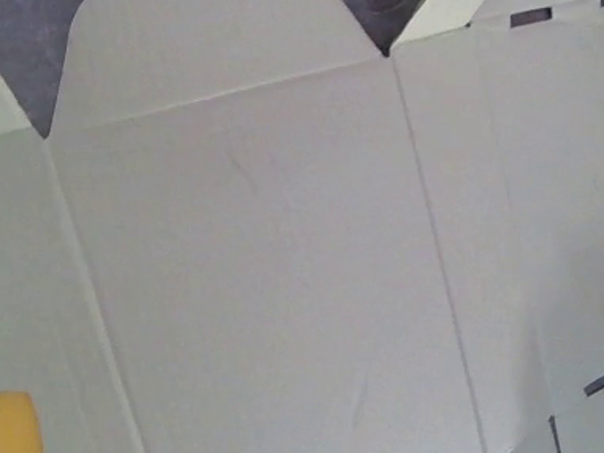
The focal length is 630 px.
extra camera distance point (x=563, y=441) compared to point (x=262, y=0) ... 5.7 centimetres
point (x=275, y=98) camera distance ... 18.5 centimetres
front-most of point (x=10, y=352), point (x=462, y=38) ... Point (x=10, y=352)
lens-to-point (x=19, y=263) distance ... 16.5 centimetres
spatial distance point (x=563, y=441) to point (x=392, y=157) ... 13.1 centimetres
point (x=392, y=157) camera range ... 20.1 centimetres
